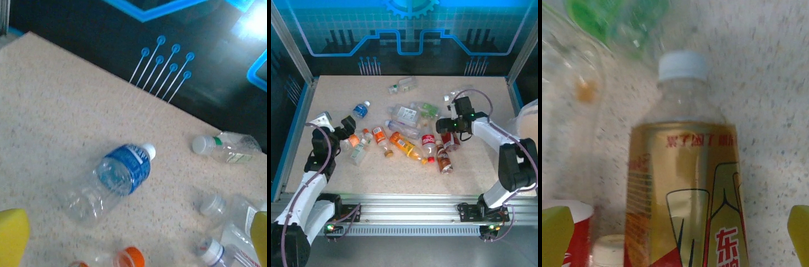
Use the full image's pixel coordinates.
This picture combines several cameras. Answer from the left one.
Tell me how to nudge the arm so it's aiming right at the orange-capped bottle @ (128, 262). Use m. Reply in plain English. Move 0.012 metres to the left and 0.156 metres down.
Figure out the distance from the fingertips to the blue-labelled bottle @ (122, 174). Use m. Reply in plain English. approx 0.188 metres
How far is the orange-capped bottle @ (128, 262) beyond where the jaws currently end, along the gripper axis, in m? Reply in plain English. Approx. 0.088 metres.
